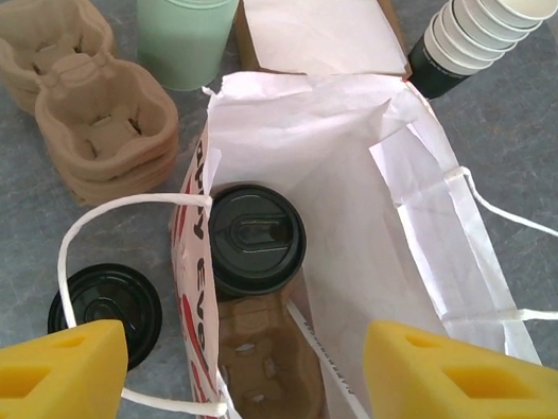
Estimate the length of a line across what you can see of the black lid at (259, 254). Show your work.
Actual span ≈ 8.4 cm
Opposite edges: (252, 185), (263, 292)
Span in the image = √((263 - 252)² + (292 - 185)²) = 108 px
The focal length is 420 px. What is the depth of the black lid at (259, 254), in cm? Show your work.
Distance = focal length · actual span / span in the image = 420 · 8.4 / 108 = 32.7 cm
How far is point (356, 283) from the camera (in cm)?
31.7
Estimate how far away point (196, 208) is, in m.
0.201
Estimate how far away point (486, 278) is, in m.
0.209
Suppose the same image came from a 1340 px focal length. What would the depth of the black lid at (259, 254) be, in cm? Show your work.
Distance = focal length · actual span / span in the image = 1340 · 8.4 / 108 = 104.2 cm
